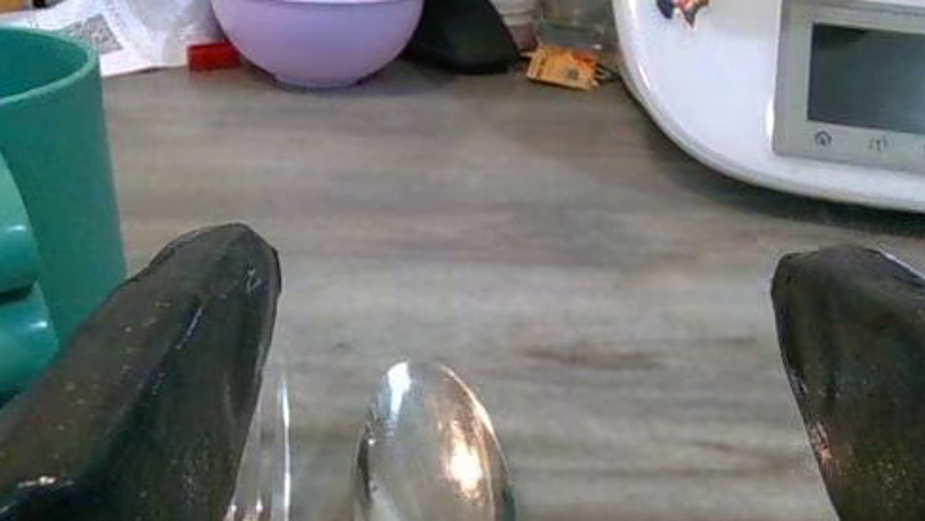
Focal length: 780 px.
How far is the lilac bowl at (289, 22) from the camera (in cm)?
48.8
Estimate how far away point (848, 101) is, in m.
0.368
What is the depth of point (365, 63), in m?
0.492
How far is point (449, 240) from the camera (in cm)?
33.3
